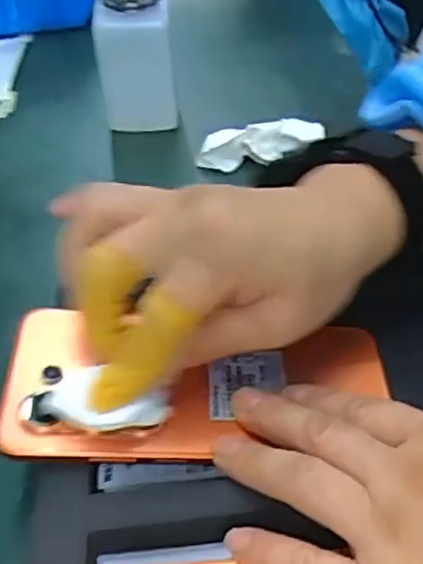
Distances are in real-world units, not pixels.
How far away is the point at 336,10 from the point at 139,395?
951mm

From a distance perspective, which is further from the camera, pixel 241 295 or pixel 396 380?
pixel 396 380

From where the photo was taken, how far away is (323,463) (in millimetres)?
224

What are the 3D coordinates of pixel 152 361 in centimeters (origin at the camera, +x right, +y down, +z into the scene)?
(-2.3, 3.2, 25.4)

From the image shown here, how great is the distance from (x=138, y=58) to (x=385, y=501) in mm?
351

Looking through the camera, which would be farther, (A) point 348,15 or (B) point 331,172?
(A) point 348,15

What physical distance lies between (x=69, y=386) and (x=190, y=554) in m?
0.085

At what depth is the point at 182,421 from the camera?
27.5cm

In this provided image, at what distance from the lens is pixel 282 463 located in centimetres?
23.1

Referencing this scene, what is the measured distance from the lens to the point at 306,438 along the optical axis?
24.1 cm

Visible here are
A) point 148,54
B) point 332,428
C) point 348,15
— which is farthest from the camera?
point 348,15

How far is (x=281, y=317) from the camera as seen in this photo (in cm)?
26.1

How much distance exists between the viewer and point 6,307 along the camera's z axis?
14.93 inches

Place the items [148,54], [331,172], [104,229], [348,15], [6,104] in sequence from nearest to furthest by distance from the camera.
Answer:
[104,229] → [331,172] → [148,54] → [6,104] → [348,15]

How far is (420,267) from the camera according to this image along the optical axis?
325mm

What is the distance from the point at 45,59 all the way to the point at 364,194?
0.391 metres

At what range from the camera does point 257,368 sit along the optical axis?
0.296 m

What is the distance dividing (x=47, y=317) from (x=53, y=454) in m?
0.070

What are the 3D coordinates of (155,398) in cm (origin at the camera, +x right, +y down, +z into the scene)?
(-2.2, 4.7, 26.0)

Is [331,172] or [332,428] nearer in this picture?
[332,428]

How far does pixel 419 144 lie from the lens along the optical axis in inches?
11.63

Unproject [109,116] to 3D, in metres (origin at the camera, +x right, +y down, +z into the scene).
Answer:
(-0.073, -0.119, 0.488)

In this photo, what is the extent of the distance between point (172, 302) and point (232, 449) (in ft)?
0.208
